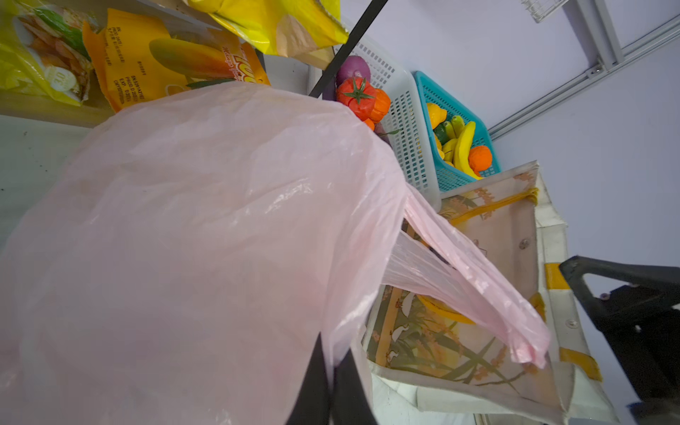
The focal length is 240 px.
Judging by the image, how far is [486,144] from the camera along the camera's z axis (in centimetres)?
74.2

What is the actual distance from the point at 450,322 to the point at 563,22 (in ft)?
2.099

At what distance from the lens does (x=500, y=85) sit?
2.111 ft

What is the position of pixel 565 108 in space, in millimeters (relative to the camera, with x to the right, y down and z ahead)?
(638, -260, 655)

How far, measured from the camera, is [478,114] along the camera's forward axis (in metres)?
0.738

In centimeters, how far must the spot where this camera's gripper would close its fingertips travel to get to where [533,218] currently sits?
31.9

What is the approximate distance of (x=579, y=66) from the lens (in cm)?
59.8

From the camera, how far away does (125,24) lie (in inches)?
9.70

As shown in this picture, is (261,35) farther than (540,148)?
No

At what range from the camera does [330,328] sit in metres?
0.085

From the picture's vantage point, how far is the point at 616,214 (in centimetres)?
54.8

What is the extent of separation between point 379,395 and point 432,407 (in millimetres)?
72

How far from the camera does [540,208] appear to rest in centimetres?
37.5

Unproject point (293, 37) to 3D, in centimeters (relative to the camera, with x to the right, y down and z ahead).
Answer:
(-2.8, -11.1, 16.5)

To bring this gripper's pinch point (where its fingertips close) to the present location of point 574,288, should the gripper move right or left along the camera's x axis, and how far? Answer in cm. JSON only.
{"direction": "right", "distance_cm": 19.0}

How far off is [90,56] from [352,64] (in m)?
0.391

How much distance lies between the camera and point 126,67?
245 millimetres

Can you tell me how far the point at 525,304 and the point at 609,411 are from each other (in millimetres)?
233

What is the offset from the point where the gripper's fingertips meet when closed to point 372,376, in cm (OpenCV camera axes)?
(5.9, 18.2, 26.3)

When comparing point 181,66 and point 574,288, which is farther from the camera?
point 181,66

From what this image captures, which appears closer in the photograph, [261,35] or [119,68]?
[261,35]

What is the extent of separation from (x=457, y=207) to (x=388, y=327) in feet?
0.717

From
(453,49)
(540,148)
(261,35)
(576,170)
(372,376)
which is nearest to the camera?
(261,35)

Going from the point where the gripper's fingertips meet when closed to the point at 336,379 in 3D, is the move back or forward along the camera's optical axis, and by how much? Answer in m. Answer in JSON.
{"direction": "back", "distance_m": 0.024}

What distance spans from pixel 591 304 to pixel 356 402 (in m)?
0.239

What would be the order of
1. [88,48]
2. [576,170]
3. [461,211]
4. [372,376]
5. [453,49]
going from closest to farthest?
[88,48], [372,376], [461,211], [453,49], [576,170]

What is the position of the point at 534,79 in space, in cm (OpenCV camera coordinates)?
(53.1, -32.2, 63.2)
